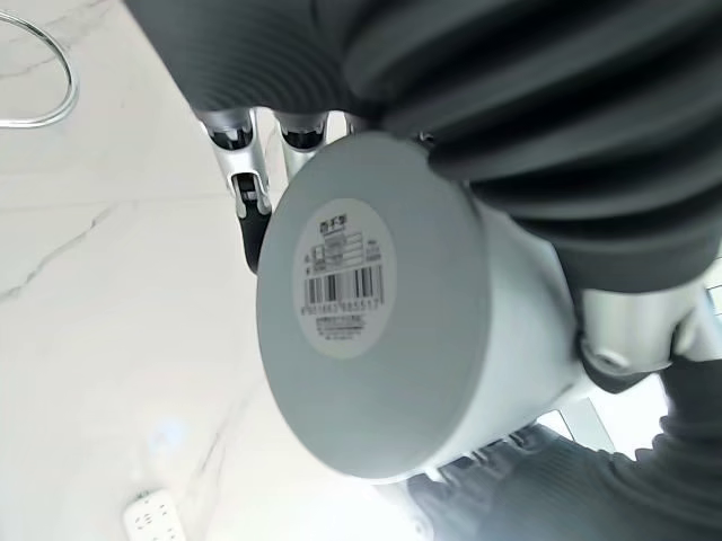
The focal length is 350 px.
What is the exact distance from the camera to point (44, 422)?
1.740 feet

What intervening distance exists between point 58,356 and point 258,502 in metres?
0.43

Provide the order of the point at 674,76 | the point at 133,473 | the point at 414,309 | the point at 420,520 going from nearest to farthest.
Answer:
the point at 674,76 → the point at 414,309 → the point at 420,520 → the point at 133,473

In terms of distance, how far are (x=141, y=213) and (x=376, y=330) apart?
819mm

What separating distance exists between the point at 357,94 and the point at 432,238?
31 millimetres

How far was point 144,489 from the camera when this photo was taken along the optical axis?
0.57m

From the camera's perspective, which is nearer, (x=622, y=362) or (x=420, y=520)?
(x=622, y=362)

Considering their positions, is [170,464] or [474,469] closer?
[474,469]

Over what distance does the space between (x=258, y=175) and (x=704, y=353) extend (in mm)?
152

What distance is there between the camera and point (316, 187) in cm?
10.4

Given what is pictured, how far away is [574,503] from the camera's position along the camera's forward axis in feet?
0.36

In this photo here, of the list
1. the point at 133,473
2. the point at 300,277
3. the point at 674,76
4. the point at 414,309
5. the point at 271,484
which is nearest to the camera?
the point at 674,76

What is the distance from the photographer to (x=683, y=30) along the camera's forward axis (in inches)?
1.60

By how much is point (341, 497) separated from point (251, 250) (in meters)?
0.78

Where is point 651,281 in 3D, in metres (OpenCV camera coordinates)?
(0.055, -0.002, 0.068)

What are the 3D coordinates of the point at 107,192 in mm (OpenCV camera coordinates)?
(-527, -196, 708)

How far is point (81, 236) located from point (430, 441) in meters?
0.81

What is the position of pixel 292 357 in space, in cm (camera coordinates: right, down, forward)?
(-2.5, 2.2, 11.4)

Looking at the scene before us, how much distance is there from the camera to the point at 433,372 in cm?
7.8

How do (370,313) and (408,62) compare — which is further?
(370,313)

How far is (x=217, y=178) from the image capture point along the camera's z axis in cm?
88.2

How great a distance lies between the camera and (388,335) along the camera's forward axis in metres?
0.09

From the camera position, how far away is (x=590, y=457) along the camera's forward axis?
118 millimetres
